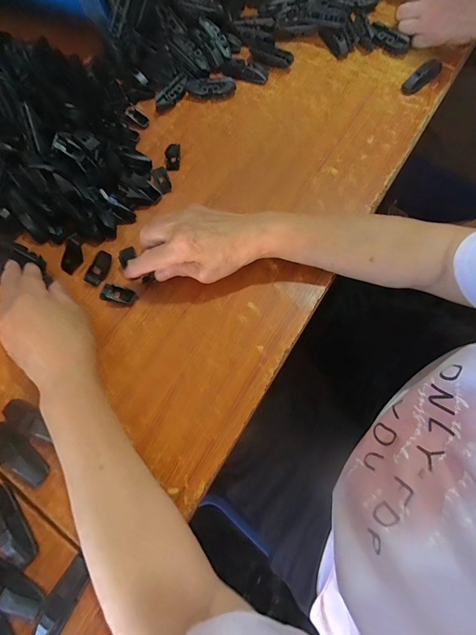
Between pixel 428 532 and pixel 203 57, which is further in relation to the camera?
pixel 203 57

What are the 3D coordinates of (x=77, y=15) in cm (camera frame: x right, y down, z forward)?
(-27.1, -51.3, 52.8)

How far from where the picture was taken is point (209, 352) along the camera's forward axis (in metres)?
0.369

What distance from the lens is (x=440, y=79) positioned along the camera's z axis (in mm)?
454

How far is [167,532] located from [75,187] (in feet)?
1.211

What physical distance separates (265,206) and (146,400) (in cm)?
26.7

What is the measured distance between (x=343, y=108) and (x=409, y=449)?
445 millimetres

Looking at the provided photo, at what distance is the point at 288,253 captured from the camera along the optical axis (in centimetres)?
35.4

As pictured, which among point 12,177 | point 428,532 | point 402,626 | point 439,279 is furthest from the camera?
point 12,177

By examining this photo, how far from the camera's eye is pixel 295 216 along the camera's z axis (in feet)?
1.172

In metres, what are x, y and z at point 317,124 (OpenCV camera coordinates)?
(0.114, -0.276, 0.444)

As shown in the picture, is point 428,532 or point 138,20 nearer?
point 428,532

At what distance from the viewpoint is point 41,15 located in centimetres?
56.4

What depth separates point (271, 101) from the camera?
18.20 inches

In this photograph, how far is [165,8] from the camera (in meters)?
0.462

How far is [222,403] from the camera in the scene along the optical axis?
353 mm

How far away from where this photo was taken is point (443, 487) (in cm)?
25.1

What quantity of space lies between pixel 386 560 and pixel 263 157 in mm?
441

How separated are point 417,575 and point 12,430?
0.363m

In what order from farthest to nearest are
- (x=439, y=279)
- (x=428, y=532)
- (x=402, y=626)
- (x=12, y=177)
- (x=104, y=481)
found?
(x=12, y=177), (x=439, y=279), (x=104, y=481), (x=428, y=532), (x=402, y=626)

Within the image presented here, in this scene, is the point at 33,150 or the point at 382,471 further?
the point at 33,150

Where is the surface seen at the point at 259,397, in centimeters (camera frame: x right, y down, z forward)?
(2.3, 8.0, 35.0)

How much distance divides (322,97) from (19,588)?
0.657 meters
